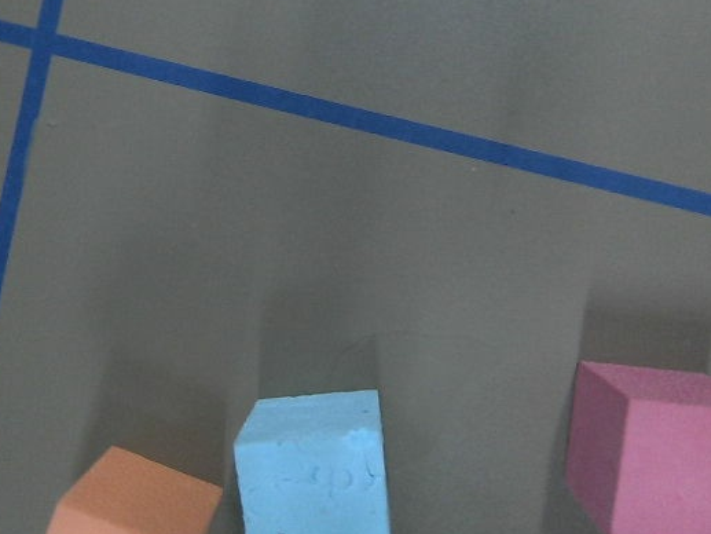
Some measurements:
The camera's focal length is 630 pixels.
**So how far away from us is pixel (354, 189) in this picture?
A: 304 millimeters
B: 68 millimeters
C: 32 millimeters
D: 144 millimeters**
A: 304 millimeters

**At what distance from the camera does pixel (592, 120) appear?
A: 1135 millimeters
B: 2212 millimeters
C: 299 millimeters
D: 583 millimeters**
C: 299 millimeters

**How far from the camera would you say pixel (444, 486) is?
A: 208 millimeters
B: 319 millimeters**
B: 319 millimeters

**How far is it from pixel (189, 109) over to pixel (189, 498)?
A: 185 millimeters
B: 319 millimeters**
A: 185 millimeters

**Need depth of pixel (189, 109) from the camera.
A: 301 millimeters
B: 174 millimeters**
A: 301 millimeters

